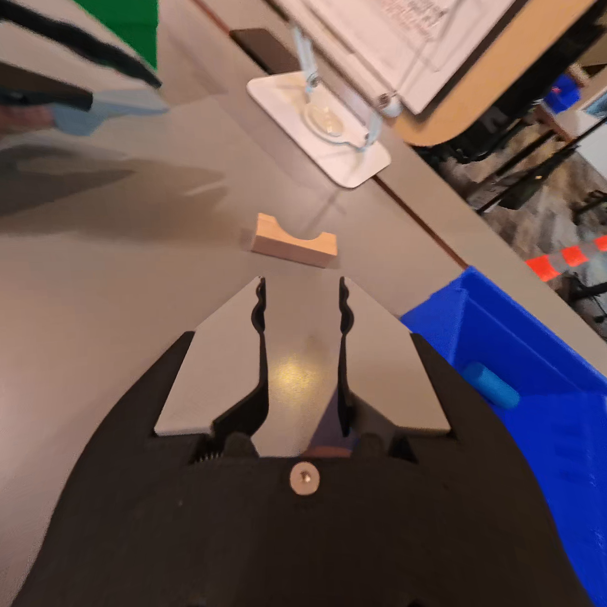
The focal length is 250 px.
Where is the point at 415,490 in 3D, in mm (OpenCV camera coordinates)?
(21, 35, 48)

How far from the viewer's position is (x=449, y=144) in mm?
1591

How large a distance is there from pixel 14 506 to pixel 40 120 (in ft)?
0.773

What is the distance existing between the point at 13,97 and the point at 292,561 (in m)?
0.232

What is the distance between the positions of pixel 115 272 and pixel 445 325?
0.284 m

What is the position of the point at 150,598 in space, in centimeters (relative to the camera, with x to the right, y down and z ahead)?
(-2.2, 4.2, 3.7)

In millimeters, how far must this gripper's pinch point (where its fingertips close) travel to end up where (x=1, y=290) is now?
219

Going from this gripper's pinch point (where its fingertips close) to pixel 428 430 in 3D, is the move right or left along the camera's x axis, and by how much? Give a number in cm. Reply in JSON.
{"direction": "right", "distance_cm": 3.1}

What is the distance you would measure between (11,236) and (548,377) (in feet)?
1.743

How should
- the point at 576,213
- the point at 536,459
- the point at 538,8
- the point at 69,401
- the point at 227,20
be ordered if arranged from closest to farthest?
the point at 69,401, the point at 538,8, the point at 536,459, the point at 227,20, the point at 576,213

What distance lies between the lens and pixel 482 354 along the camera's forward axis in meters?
0.309

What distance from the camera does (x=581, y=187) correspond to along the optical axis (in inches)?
150.40

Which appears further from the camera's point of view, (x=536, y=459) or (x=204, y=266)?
(x=536, y=459)

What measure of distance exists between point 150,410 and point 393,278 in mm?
331

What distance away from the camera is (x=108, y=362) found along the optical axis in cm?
19.1

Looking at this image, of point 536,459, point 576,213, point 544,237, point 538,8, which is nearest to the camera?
point 538,8

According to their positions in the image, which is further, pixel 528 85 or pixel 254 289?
pixel 528 85

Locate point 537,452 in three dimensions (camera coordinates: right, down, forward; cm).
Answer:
(25.8, 16.4, 28.1)

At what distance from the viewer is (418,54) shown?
241 millimetres

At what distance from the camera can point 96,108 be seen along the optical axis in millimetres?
166

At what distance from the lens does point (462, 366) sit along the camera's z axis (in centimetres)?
32.8

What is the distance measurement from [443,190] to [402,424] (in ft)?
1.846

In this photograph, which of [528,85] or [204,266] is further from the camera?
[528,85]

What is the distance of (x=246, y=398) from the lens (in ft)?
0.226

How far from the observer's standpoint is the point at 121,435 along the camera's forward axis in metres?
0.061

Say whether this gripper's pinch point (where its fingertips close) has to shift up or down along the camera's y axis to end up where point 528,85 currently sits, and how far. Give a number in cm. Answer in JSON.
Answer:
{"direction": "up", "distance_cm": 103.0}

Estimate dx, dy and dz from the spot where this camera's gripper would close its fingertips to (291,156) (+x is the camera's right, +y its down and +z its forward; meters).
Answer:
(-0.017, -0.194, 0.209)
